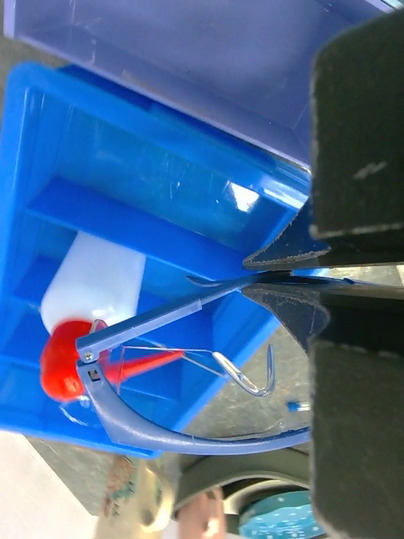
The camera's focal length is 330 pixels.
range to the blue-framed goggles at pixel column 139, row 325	4.4 inches.
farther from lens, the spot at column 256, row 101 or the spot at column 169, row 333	The spot at column 169, row 333.
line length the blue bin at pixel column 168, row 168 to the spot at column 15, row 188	4.4 inches.
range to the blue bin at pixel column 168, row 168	10.0 inches.
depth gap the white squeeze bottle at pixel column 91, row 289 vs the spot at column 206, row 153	1.2 inches.
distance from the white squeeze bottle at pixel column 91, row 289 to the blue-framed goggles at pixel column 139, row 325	3.9 inches.
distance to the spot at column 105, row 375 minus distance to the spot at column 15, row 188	-2.3 inches.
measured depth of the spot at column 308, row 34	7.9 inches.
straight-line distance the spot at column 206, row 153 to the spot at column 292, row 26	4.3 inches.
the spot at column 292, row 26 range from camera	7.8 inches.
